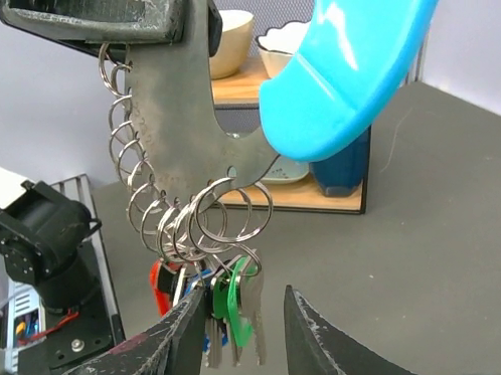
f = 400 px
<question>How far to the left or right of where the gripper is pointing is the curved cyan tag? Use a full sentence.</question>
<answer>Relative to the jaws, the side-to-side position of the curved cyan tag is 0.9 inches to the right.</answer>
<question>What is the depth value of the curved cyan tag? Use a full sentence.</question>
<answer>The scene depth at the curved cyan tag is 2.9 inches.</answer>
